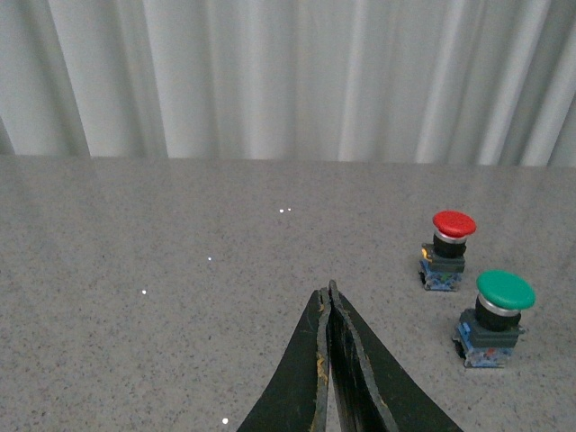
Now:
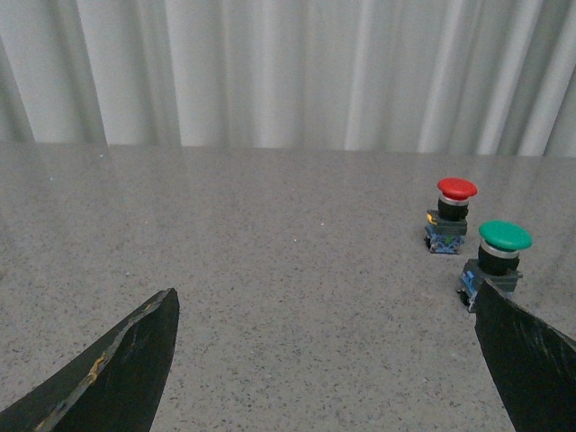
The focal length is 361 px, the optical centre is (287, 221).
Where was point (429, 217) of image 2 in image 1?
[424, 252]
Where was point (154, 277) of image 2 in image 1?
[126, 324]
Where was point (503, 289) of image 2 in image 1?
[502, 346]
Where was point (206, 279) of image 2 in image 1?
[182, 326]
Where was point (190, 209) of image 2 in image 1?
[171, 236]
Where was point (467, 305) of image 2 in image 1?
[463, 359]
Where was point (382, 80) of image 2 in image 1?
[377, 88]
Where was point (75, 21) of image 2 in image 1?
[50, 28]
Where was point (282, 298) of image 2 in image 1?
[262, 350]
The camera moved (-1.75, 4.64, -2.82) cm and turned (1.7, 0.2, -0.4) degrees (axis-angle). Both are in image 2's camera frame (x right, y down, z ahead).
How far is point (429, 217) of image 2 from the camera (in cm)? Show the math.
In image 1: (424, 252)
Lens distortion: small
Without the rotation = (424, 252) rotated by (-1.7, -0.2, 0.4) degrees = (423, 264)
Disparity in y = 264 - 217 = 47 px
Pixels from centre = 264 - 221 = 43 px
Depth = (focal length * move down - pixels from centre * move ahead) / disparity = (361 * 4.64 - 43 * (-2.82)) / 47 = (1675.04 - (-121.26)) / 47 = 1796.3 / 47 = 38.2 cm
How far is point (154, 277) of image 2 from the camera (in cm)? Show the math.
In image 1: (126, 324)
Lens distortion: small
Without the rotation = (126, 324) rotated by (-1.7, -0.2, 0.4) degrees = (122, 335)
Disparity in y = 335 - 277 = 58 px
Pixels from centre = 335 - 221 = 114 px
Depth = (focal length * move down - pixels from centre * move ahead) / disparity = (361 * 4.64 - 114 * (-2.82)) / 58 = (1675.04 - (-321.48)) / 58 = 1996.52 / 58 = 34.4 cm
